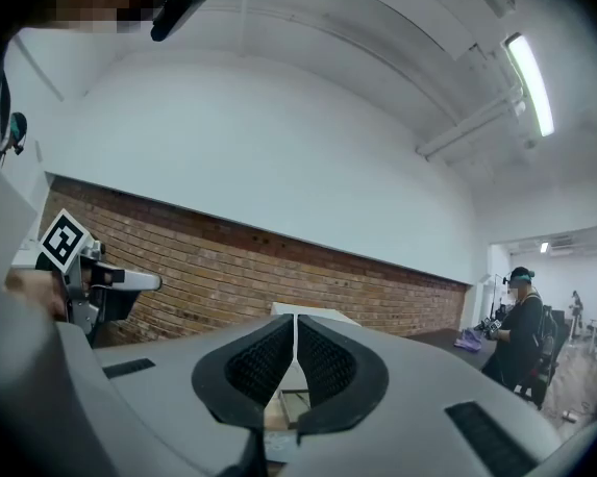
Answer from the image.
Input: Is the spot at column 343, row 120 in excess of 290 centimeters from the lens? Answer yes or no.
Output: No.
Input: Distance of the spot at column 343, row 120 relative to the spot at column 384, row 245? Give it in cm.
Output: Just about 116.4 centimeters.
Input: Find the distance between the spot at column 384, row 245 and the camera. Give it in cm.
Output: It's 115.1 centimeters away.
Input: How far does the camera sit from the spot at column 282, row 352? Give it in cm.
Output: It's roughly 9.5 centimeters from the lens.
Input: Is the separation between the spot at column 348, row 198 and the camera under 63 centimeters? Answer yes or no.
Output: No.
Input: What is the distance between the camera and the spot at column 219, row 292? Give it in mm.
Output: About 916 millimeters from the camera.
